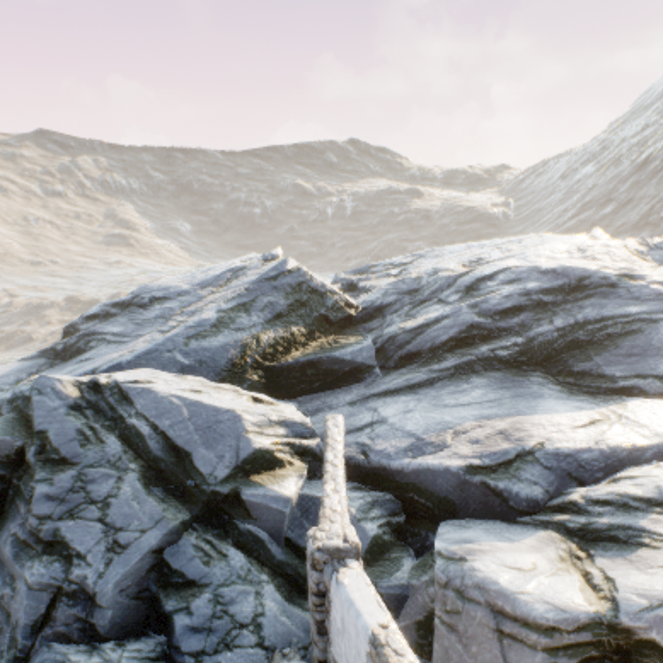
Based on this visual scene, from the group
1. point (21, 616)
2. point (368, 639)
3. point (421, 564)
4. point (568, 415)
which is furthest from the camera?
point (568, 415)

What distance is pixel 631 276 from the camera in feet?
56.7

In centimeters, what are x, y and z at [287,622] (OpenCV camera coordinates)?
(-72, 490, 897)

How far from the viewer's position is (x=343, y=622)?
6.84 metres

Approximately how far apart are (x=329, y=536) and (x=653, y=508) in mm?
5617

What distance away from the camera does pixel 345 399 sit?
15.5 meters

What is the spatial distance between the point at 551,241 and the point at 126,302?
52.1 ft

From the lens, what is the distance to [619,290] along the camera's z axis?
55.1 feet

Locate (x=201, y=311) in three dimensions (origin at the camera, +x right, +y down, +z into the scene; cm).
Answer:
(-375, -56, 1660)

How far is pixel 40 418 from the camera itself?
10927mm

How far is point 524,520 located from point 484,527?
78 centimetres

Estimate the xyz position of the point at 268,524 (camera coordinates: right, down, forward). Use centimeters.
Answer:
(-113, 356, 998)

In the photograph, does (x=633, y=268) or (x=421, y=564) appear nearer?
(x=421, y=564)

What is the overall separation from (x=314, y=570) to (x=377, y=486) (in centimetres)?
494

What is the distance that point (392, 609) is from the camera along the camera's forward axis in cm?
978

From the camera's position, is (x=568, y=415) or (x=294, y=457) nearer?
(x=294, y=457)

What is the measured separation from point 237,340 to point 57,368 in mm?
7094

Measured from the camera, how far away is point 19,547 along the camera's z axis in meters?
10.0

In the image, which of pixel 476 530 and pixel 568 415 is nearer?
pixel 476 530

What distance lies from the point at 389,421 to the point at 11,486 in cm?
812

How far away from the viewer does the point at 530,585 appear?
7833 mm

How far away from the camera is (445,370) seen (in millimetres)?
15436

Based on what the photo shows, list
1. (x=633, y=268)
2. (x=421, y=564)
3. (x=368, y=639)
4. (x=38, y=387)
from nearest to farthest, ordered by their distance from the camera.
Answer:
(x=368, y=639)
(x=421, y=564)
(x=38, y=387)
(x=633, y=268)
